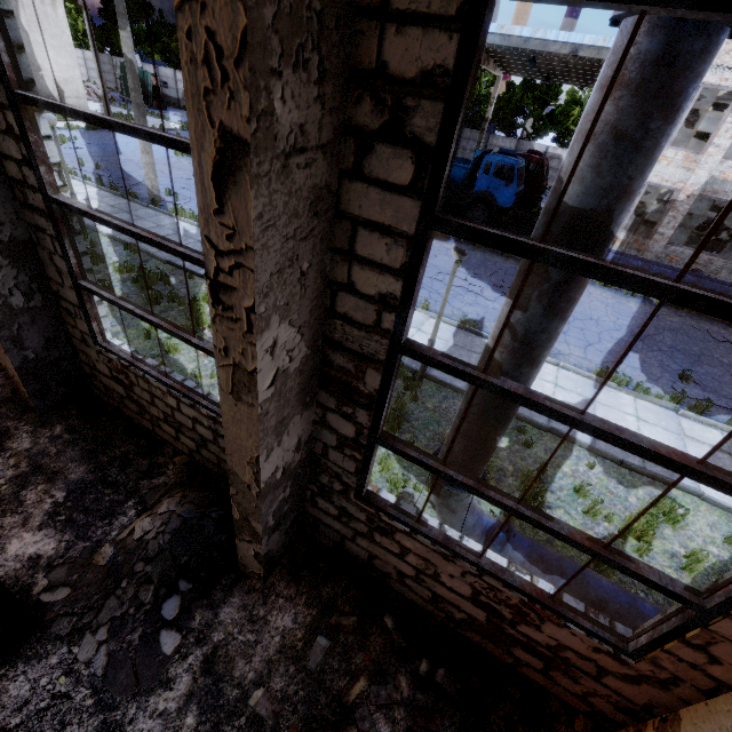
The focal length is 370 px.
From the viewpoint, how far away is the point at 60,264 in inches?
188

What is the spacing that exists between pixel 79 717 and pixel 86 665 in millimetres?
409

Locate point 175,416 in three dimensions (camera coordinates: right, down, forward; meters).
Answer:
(-2.75, 0.73, 5.28)

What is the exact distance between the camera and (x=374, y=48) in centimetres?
197

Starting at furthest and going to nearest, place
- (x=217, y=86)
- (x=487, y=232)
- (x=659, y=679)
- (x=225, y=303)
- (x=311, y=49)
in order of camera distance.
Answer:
(x=659, y=679), (x=225, y=303), (x=487, y=232), (x=311, y=49), (x=217, y=86)

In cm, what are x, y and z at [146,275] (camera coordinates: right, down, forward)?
(-637, -265, 1065)

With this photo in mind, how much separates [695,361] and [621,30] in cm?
1362

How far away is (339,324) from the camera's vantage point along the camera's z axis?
9.83ft

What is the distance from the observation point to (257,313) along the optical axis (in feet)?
7.36

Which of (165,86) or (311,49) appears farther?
(165,86)

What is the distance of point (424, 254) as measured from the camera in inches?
95.3

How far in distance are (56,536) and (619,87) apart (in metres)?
7.11

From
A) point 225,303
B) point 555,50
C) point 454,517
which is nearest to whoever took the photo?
point 225,303

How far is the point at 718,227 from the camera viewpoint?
75.9 feet

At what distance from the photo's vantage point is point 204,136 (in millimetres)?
1792

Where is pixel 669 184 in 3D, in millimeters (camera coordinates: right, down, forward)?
(13197, -7879, 15906)

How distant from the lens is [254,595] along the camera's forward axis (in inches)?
174

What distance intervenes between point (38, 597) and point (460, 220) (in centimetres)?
574

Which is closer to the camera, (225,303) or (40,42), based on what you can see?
(225,303)

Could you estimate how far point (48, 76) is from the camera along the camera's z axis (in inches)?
1072

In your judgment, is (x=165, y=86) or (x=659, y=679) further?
(x=165, y=86)

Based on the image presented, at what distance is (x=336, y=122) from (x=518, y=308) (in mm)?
2095

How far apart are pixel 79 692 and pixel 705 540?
9328 millimetres
